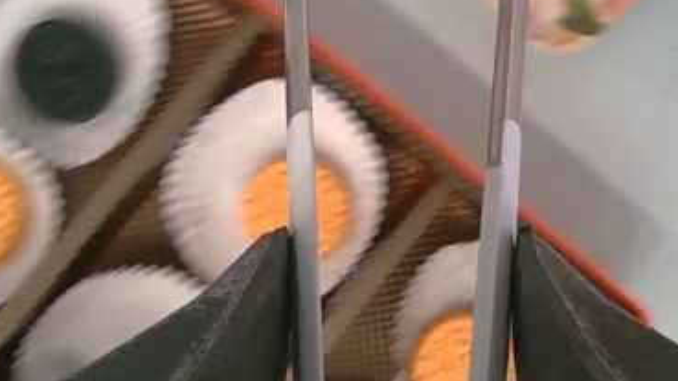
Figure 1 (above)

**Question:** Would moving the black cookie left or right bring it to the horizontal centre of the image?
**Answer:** right

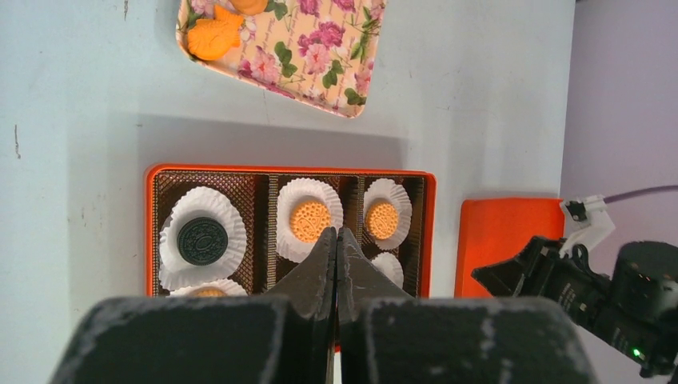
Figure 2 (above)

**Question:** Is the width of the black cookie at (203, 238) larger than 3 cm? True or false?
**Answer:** true

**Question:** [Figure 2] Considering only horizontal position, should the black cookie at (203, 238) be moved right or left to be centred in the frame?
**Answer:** right

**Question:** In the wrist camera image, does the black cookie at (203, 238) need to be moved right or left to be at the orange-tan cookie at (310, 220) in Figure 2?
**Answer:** right

